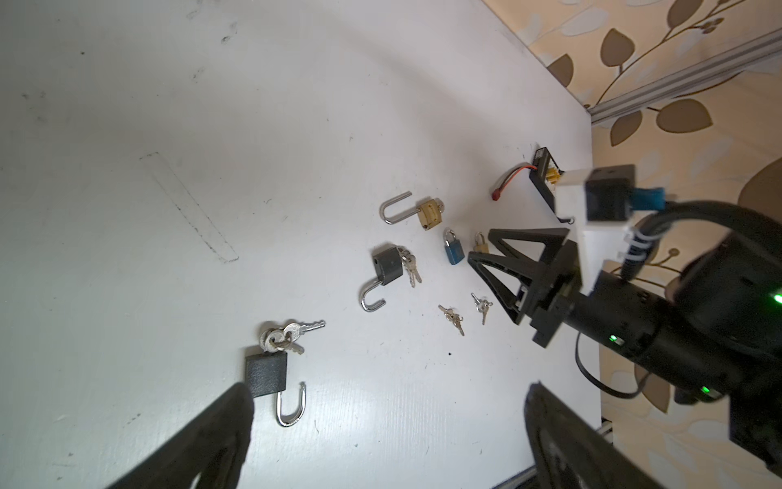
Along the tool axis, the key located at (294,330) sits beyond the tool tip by 12 centimeters.
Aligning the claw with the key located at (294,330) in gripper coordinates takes 8 centimeters to the left and 8 centimeters down.
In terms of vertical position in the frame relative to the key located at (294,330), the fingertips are further down.
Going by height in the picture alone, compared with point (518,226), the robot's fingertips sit lower.
